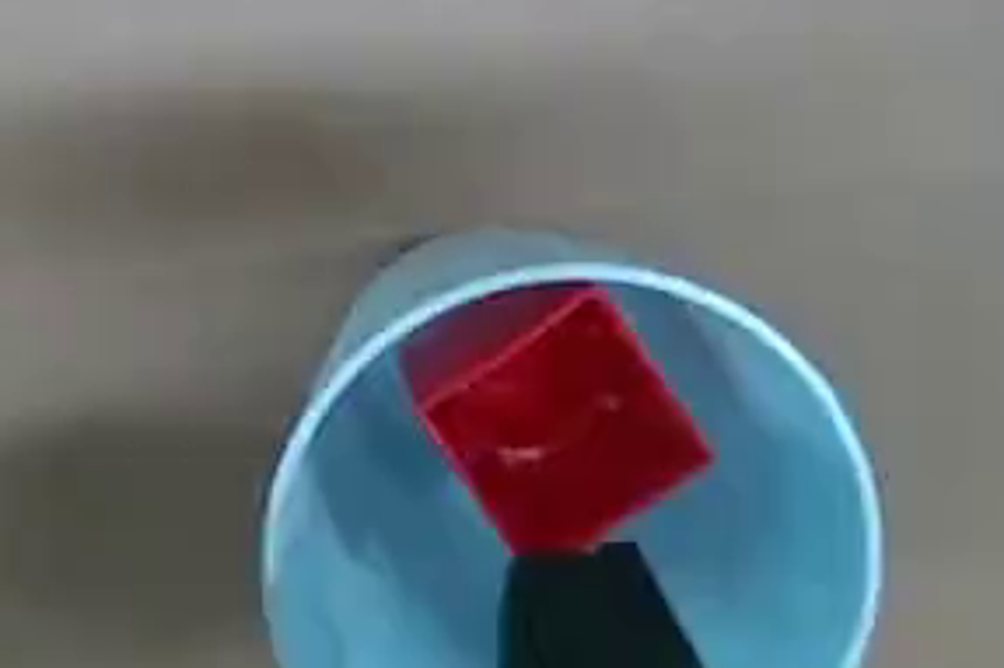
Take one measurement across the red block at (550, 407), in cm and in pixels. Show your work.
Physical size ≈ 3.0 cm
Edge pixels: (460, 469), (640, 347)
Apparent size = sqrt((640 - 460)^2 + (469 - 347)^2) = 217 px
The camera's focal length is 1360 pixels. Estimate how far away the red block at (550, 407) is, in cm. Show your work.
Distance = focal length * physical size / apparent size = 1360 * 3.0 / 217 = 18.8 cm
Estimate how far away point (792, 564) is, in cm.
18.1
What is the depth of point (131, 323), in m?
0.24
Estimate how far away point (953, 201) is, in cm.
24.4
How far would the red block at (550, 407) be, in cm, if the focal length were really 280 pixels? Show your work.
Distance = focal length * physical size / apparent size = 280 * 3.0 / 217 = 3.9 cm
